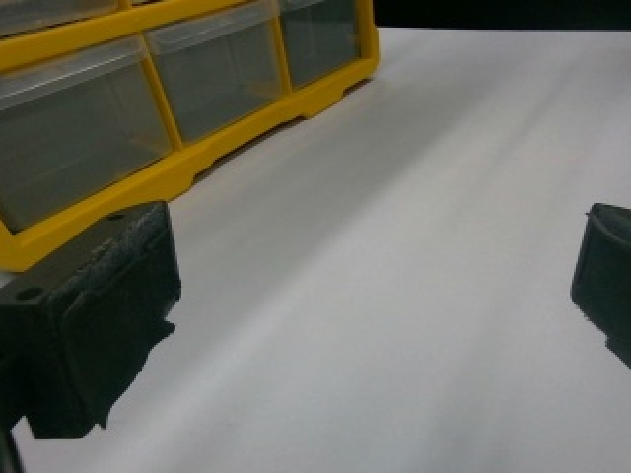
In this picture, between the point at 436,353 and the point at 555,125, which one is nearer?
the point at 436,353

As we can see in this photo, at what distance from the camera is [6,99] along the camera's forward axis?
22.9 centimetres

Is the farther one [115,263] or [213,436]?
[213,436]

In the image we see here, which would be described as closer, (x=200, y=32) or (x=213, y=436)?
(x=213, y=436)

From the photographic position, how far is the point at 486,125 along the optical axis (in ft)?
1.142

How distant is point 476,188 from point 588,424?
165mm

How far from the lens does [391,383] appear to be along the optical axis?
172 mm

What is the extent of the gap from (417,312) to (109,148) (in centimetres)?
22.0

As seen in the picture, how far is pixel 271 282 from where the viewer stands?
9.13 inches

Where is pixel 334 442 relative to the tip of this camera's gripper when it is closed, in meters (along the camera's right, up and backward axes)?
(-0.006, -0.080, -0.049)

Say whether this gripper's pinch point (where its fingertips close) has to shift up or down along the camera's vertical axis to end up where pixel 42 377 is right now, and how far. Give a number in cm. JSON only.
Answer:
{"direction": "down", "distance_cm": 2.6}

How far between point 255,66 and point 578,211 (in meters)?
0.264

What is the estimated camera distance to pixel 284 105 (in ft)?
1.245

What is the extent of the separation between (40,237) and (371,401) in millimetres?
213

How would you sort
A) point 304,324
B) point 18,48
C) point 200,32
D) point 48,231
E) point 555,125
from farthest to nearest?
point 555,125 → point 200,32 → point 48,231 → point 18,48 → point 304,324

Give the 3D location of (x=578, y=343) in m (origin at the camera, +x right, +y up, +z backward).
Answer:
(0.111, -0.045, -0.172)

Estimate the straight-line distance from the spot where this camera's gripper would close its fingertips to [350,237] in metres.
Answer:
0.147

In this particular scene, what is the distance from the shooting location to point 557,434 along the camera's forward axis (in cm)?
14.4

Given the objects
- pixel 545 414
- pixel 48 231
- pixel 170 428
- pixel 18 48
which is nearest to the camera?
pixel 545 414

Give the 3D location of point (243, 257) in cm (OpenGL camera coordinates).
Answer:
(-4.1, -1.2, -25.3)

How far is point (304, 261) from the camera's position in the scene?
24.2cm

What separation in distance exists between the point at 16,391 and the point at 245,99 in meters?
0.321

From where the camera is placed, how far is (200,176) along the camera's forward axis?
1.124ft

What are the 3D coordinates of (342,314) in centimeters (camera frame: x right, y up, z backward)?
(1.3, -3.7, -20.6)

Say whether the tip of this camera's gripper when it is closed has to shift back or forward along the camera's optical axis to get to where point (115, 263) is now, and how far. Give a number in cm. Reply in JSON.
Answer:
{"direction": "back", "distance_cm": 3.0}

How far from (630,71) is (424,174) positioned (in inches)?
11.26

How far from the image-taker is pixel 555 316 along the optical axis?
18.5 centimetres
